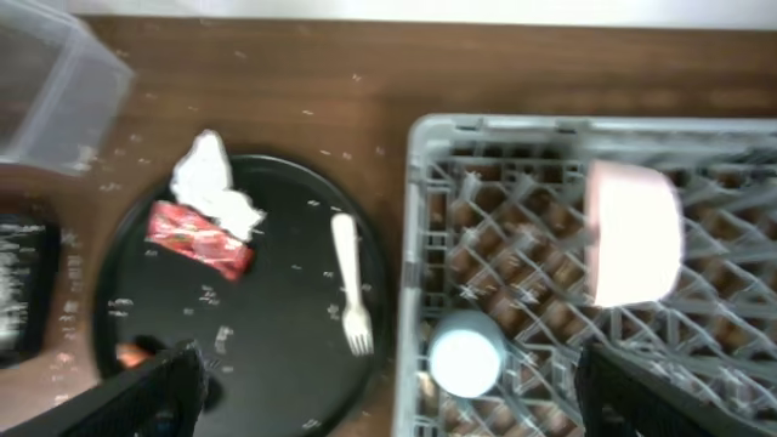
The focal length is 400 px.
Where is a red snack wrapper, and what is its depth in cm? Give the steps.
Pixel: (182, 231)
Opposite edges: (151, 215), (248, 262)
Apparent size = sqrt((248 - 151)^2 + (262 - 215)^2) = 108 px
Actual size ≈ 13.7 cm
Distance from the camera = focal length * actual size / apparent size = 400 * 13.7 / 108 = 50.7 cm
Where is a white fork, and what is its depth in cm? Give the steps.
Pixel: (357, 325)
Opposite edges: (343, 214), (361, 355)
Apparent size = sqrt((361 - 343)^2 + (355 - 214)^2) = 142 px
Actual size ≈ 16.0 cm
Distance from the camera = focal length * actual size / apparent size = 400 * 16.0 / 142 = 45.1 cm
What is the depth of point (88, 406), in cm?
6.2
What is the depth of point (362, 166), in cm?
48.3
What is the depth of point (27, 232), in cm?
50.7
